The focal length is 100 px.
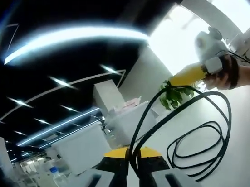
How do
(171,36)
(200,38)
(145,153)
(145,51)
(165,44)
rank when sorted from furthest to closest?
(145,51)
(165,44)
(171,36)
(200,38)
(145,153)

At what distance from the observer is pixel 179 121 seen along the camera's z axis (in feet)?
1.55

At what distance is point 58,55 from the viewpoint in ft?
5.91

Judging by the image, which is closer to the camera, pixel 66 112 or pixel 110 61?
pixel 110 61

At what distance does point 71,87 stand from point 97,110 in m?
2.07

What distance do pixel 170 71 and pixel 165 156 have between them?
8.541ft

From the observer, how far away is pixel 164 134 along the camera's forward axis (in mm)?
439

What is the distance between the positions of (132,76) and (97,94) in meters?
1.49

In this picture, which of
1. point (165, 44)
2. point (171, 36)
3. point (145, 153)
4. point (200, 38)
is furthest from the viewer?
point (165, 44)

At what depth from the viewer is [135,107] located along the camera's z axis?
782mm

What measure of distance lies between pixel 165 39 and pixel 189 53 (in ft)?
2.68

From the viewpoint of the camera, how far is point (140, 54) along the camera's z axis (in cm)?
305.0

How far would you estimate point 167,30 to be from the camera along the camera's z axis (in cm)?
203.6

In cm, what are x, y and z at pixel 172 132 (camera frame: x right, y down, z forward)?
(22.5, 18.4, 38.8)

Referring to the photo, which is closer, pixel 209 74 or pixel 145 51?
pixel 209 74

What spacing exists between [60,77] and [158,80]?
2994 mm

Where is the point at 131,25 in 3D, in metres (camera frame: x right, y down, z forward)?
(0.105, -1.784, 2.019)

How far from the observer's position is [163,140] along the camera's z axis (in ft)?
1.23

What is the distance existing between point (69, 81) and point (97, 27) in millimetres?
1802

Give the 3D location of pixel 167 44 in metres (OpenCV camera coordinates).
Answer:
(1.139, -1.403, 2.215)

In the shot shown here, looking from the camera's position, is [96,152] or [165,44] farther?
[165,44]

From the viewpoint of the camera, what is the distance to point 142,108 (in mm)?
811

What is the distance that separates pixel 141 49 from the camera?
297.4 centimetres
